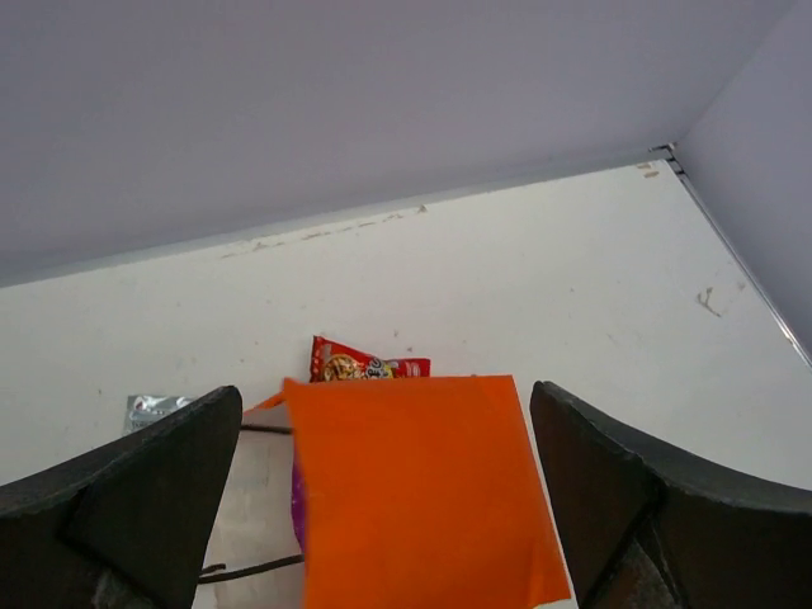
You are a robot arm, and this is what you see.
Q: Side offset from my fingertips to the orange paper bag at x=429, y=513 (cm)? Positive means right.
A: 2.1
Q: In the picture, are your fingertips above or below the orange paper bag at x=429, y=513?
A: above
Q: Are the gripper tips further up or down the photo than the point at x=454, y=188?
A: down
